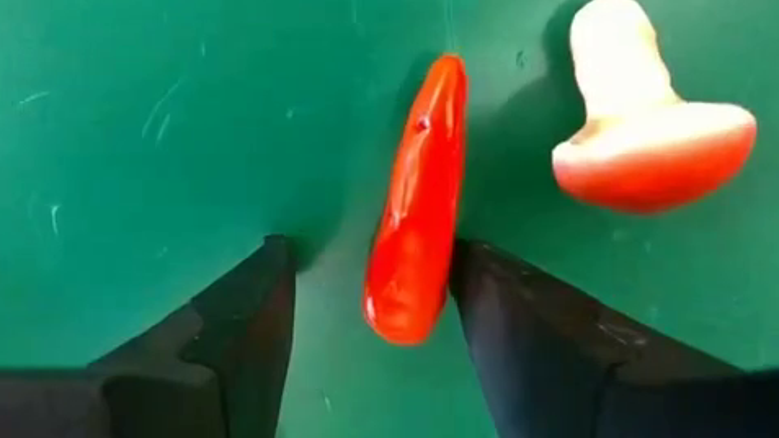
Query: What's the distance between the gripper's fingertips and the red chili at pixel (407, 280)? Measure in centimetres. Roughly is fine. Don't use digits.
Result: One centimetre.
